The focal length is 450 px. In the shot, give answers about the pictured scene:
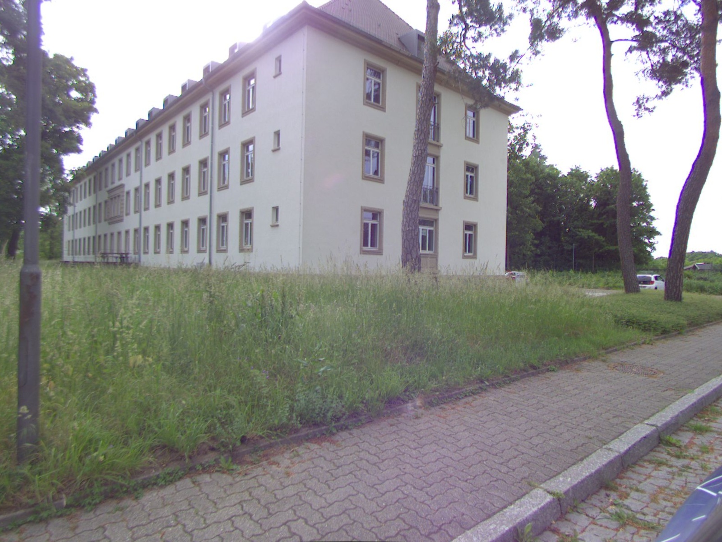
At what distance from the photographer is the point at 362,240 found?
21743 millimetres

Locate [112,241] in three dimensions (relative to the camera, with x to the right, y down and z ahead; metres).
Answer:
(-25.17, -2.83, 44.76)

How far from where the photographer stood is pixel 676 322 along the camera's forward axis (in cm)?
1050

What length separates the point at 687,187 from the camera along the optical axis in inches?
581

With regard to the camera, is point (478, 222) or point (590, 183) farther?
point (590, 183)

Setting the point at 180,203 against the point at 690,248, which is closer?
the point at 690,248

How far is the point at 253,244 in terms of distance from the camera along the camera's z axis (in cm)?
2270

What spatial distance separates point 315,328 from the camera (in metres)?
5.46

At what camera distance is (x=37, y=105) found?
261 centimetres

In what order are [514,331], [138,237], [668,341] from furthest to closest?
[138,237] → [668,341] → [514,331]

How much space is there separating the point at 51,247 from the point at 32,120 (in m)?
88.4

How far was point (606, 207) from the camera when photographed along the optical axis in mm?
64479

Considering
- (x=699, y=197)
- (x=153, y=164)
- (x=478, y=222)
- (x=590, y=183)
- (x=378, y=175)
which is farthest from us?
(x=590, y=183)

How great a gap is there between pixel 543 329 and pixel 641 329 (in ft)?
13.3

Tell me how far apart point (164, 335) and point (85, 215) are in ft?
200

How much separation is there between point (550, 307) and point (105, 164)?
51.4 metres

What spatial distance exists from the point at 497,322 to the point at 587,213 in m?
67.2

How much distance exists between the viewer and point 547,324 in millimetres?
7783

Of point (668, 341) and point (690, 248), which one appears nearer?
point (668, 341)

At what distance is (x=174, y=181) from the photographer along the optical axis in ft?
103

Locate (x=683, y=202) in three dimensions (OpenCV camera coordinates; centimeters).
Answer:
(1051, -215, 1483)

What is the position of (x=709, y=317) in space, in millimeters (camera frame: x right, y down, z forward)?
(9699, 1248, 12720)

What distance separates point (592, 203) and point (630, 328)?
6715cm
